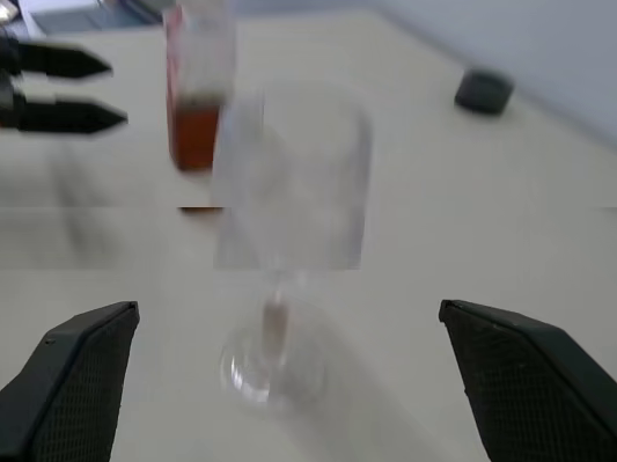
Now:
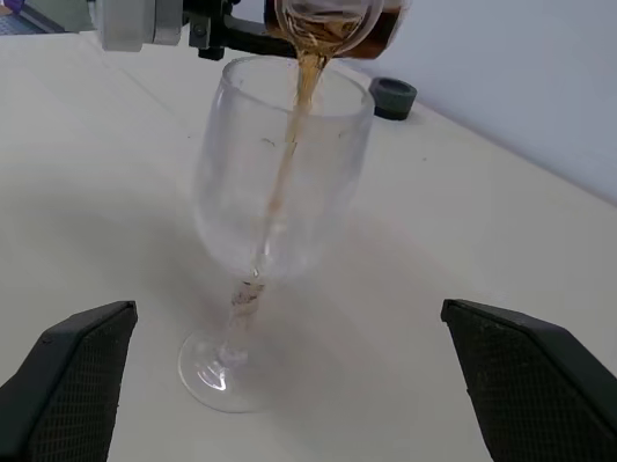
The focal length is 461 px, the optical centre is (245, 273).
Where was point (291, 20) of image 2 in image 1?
moved
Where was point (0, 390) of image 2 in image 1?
on the gripper
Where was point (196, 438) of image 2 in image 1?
[228, 433]
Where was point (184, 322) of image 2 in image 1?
[233, 322]
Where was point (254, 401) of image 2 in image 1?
[287, 404]
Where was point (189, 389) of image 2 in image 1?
[228, 386]
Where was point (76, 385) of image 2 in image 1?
on the gripper
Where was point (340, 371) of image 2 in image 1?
[379, 384]
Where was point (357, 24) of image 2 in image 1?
moved
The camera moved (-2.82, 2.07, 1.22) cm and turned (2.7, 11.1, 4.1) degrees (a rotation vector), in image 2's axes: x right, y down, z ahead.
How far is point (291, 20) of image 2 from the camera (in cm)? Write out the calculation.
Same point in image 1: it moved, so can't triangulate
Estimated depth: about 18.7 cm
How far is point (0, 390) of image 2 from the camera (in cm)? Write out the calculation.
Same point in image 1: it moves with the camera, so can't triangulate
Estimated depth: about 6.5 cm
